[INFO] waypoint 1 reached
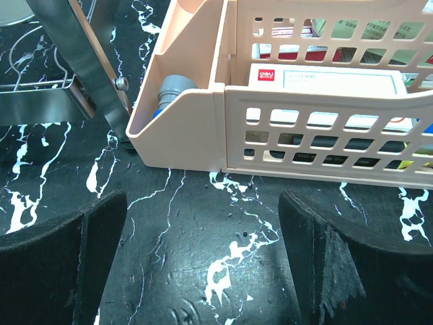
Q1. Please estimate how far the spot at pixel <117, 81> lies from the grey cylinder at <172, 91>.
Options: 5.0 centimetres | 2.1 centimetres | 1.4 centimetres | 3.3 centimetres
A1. 5.0 centimetres

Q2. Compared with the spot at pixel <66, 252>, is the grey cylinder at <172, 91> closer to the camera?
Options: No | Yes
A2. No

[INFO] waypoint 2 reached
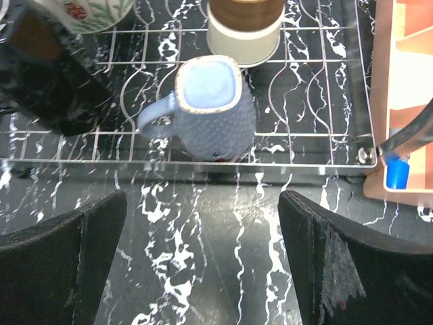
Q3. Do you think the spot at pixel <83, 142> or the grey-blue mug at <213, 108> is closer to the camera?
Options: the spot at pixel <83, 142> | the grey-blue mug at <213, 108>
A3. the grey-blue mug at <213, 108>

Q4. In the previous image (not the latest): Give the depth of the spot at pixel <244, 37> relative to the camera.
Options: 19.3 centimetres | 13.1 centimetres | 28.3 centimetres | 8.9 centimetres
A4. 19.3 centimetres

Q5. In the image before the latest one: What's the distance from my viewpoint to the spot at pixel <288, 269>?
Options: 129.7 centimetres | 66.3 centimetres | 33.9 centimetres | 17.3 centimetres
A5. 17.3 centimetres

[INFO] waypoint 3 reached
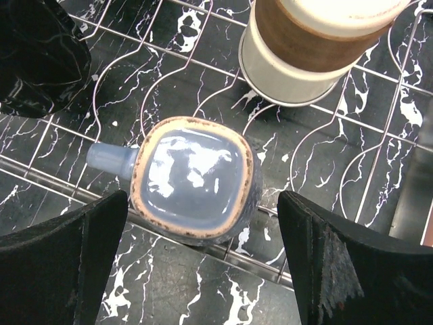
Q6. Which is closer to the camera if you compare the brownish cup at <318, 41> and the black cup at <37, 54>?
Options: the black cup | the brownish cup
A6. the brownish cup

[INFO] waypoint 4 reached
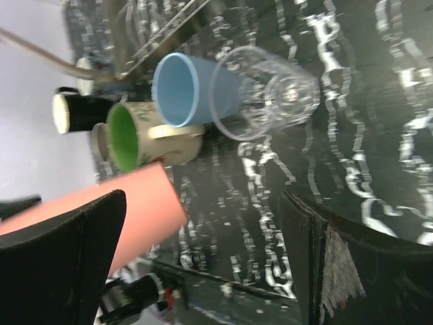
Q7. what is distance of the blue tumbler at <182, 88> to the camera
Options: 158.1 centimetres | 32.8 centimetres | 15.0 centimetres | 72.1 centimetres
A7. 32.8 centimetres

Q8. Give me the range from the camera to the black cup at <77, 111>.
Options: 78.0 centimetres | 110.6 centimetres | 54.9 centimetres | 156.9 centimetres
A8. 54.9 centimetres

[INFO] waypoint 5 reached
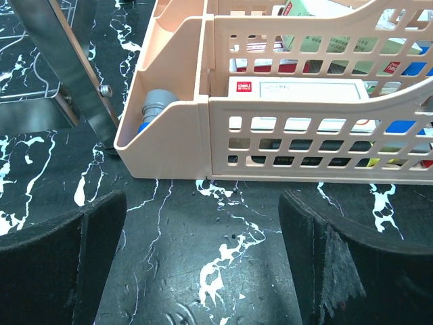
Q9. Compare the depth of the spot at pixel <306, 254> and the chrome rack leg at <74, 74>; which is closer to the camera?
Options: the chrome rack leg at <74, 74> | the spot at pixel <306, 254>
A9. the spot at pixel <306, 254>

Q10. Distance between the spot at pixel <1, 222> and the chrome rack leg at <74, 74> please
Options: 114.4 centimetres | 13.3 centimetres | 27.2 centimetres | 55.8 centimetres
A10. 13.3 centimetres

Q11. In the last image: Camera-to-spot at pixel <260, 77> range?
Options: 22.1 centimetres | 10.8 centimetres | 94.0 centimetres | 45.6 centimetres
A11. 22.1 centimetres

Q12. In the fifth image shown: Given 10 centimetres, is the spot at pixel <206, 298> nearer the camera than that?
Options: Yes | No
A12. No

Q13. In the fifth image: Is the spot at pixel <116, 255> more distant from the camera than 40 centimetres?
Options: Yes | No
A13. No

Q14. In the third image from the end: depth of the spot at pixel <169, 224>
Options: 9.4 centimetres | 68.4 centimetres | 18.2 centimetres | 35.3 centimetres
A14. 9.4 centimetres

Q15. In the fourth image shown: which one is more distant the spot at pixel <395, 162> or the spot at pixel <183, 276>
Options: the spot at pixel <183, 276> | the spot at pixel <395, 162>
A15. the spot at pixel <183, 276>

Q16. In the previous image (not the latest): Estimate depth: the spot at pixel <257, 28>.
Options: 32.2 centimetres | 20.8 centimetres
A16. 32.2 centimetres

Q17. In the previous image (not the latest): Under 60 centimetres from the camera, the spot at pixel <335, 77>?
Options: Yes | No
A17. Yes

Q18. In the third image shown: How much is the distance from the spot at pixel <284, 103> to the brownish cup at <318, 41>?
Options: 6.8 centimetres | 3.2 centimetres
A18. 6.8 centimetres

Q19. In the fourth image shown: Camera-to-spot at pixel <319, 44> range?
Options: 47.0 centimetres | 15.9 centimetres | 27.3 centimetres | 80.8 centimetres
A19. 27.3 centimetres

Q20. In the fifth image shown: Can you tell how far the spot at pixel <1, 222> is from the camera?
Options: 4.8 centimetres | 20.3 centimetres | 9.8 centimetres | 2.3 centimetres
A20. 20.3 centimetres

